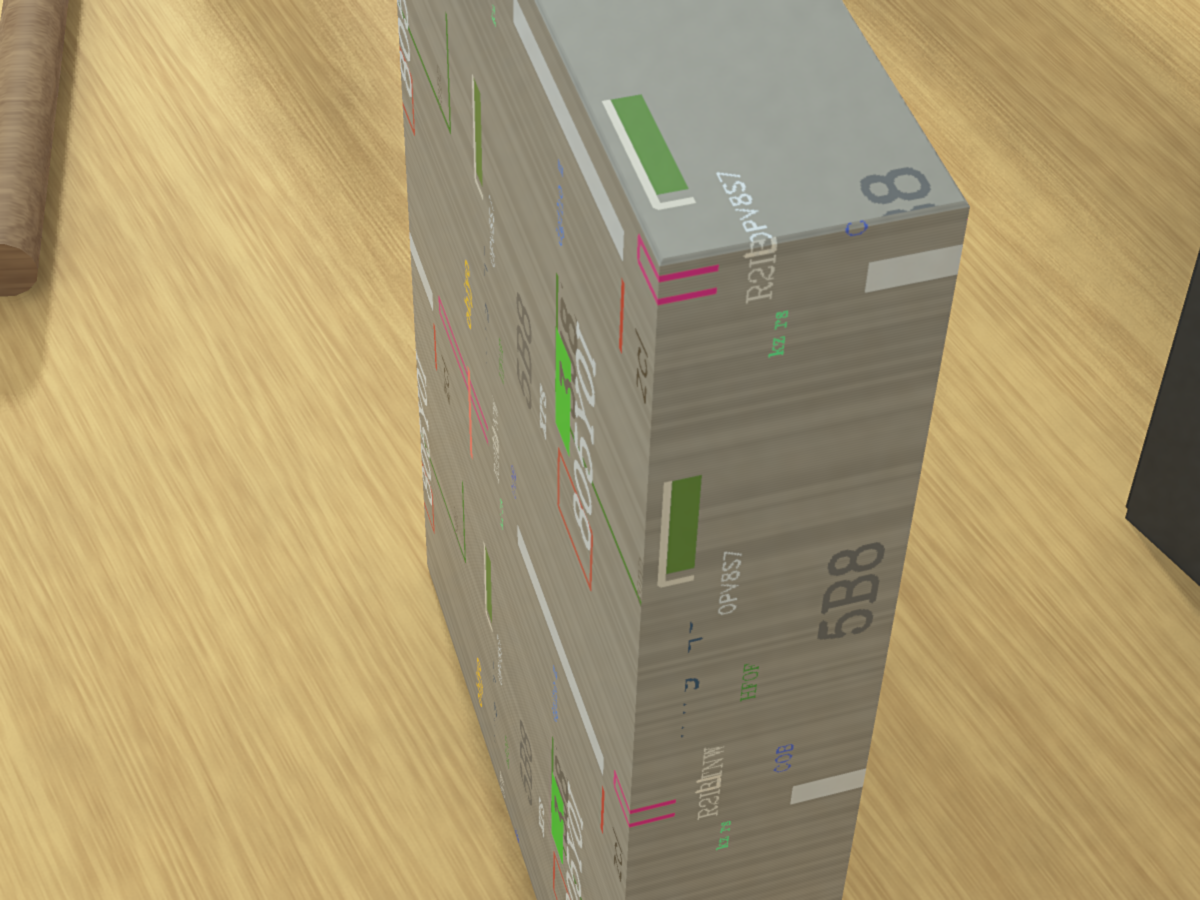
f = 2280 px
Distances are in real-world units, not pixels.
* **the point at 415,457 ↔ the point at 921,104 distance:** 10 in
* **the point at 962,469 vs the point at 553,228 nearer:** The point at 553,228
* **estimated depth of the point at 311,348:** 31 in
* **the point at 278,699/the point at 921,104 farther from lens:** The point at 921,104
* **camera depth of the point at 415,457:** 29 in
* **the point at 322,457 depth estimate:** 29 in
